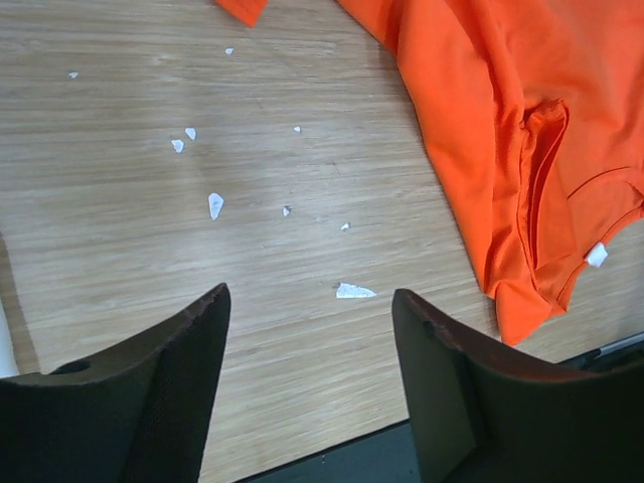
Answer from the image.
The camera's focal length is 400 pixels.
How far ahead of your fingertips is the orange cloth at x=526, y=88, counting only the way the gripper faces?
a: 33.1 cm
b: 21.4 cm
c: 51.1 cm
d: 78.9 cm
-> b
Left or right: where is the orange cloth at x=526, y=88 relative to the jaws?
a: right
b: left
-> a
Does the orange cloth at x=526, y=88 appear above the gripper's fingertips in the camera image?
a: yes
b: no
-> a
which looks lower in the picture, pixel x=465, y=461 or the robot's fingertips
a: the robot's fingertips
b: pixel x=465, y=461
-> b
